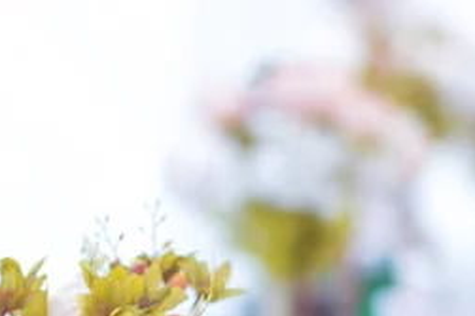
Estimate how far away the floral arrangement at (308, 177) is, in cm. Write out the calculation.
Edges: (361, 82), (238, 242)
Real size: about 20.9 cm
Size in the image = sqrt((361 - 238)^2 + (242 - 82)^2) = 202 px
Focal length: about 4090 px
Depth = focal length * real size / size in the image = 4090 * 20.9 / 202 = 423.2 cm
